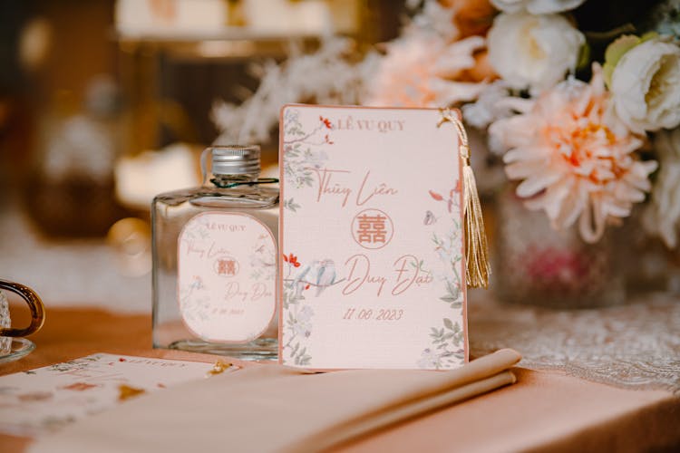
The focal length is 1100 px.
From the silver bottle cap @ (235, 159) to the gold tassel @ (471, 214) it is 14.0 centimeters.
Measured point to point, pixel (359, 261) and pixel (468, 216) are 6.7 centimeters apart.
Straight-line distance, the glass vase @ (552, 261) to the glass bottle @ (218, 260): 27.1 centimeters.
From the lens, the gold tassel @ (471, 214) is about 63.1 centimeters away.
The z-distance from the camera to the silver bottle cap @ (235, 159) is 64.0 centimeters.
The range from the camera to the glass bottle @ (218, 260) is 64.3 centimeters.
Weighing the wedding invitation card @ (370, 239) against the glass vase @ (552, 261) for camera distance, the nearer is the wedding invitation card.
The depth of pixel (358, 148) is 63.4 centimeters.
